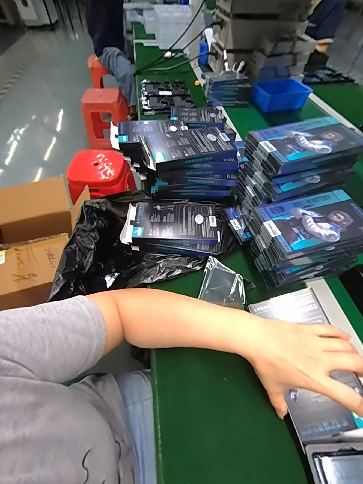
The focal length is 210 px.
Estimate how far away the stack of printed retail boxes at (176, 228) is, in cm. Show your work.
Edges: (121, 230), (221, 235)
Actual size: about 21.1 cm
Size in pixels = sqrt((221 - 121)^2 + (235 - 230)^2) = 100 px
Distance = focal length * actual size / size in pixels = 210 * 21.1 / 100 = 44.3 cm
